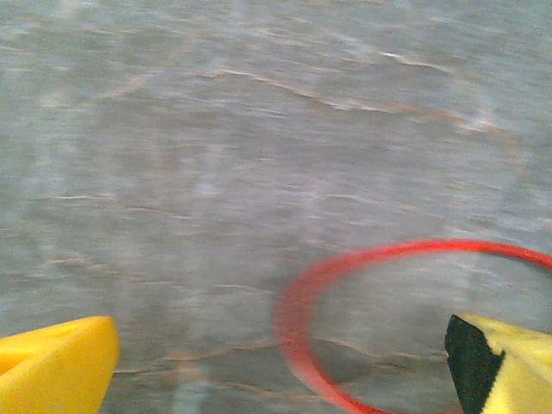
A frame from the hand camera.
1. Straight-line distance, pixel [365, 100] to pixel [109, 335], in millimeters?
Estimated: 108 millimeters.
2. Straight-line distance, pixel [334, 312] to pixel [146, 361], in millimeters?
Estimated: 61 millimeters.
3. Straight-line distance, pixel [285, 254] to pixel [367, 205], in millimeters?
Estimated: 31 millimeters.
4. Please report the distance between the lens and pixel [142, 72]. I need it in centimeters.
12 centimeters.
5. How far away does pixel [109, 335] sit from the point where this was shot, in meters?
0.09 meters.
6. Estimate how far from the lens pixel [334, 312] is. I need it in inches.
Approximately 4 inches.
